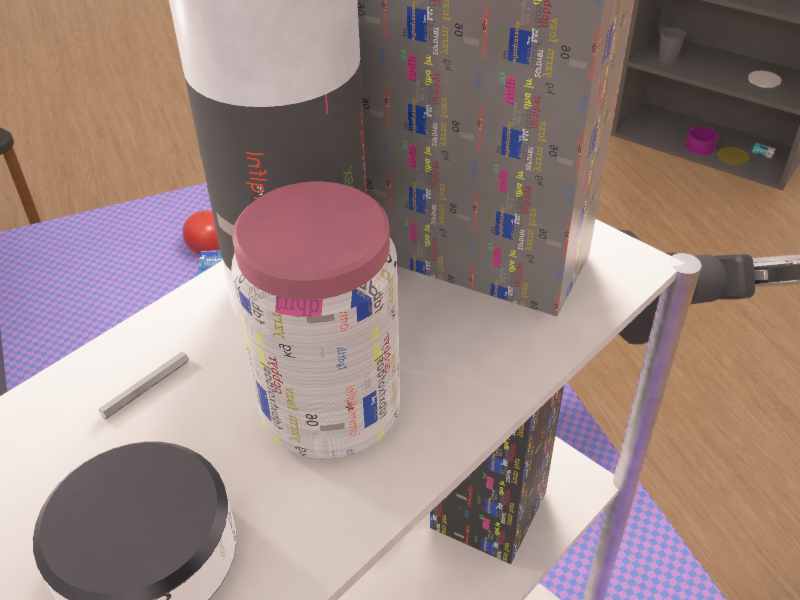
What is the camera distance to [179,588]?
14.52 inches

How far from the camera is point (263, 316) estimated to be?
15.11 inches

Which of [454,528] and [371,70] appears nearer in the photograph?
[371,70]

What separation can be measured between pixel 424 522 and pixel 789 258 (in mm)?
638

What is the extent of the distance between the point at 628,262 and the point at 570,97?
6.47 inches

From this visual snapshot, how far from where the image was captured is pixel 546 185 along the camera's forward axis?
46.6 centimetres

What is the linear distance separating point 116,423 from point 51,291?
0.874 metres

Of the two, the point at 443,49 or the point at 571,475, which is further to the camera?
the point at 571,475

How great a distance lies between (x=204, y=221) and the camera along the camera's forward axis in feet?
4.195

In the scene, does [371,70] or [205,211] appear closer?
[371,70]

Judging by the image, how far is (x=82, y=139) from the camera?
2.941m

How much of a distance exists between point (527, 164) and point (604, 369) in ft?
5.774

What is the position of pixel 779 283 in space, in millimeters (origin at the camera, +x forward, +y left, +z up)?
(1082, -468, 20)

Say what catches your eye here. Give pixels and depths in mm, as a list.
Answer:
- jar (319, 316): 376 mm

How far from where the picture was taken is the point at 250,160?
0.429 meters

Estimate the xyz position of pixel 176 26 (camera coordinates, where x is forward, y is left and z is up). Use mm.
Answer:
(406, 103, 126)

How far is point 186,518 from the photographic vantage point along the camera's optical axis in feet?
1.266

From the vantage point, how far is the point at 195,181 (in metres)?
2.755
